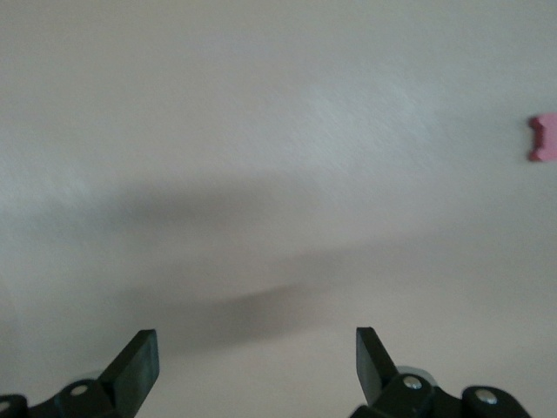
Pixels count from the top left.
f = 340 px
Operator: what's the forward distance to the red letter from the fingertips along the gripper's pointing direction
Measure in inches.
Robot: 3.1
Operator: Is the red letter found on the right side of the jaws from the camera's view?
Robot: Yes
